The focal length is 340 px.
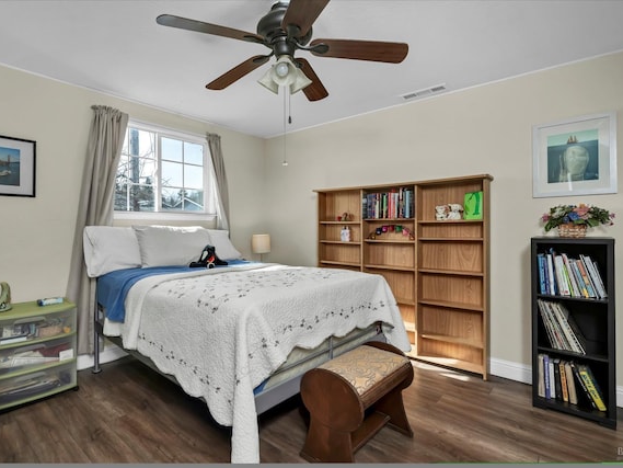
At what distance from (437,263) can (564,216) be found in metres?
1.09

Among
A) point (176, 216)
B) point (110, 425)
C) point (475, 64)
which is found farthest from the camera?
point (176, 216)

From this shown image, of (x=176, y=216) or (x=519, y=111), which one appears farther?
(x=176, y=216)

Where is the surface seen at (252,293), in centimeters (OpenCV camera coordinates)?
(-33, 33, 189)

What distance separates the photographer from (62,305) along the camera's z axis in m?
2.55

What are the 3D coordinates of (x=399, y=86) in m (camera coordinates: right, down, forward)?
(0.79, -1.33, 3.06)

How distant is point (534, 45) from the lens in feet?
7.82

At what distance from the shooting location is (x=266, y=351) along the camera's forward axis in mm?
1687

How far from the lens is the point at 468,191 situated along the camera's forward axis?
3095mm

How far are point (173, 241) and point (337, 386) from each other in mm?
2126

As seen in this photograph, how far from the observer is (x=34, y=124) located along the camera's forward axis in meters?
2.74

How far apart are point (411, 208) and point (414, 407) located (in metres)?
1.74

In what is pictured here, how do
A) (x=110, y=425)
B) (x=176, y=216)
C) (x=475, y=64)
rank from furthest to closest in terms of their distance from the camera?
(x=176, y=216) > (x=475, y=64) > (x=110, y=425)

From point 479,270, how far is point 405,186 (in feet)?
3.34

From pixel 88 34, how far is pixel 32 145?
111 centimetres

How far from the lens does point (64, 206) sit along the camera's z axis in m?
2.90

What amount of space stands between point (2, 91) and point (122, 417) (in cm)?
261

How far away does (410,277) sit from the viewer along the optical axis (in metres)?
3.46

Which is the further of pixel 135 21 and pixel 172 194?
pixel 172 194

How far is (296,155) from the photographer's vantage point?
445 cm

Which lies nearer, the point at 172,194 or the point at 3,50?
the point at 3,50

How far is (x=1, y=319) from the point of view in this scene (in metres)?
2.21

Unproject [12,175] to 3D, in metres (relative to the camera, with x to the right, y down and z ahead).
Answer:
(-2.36, -0.46, 2.63)
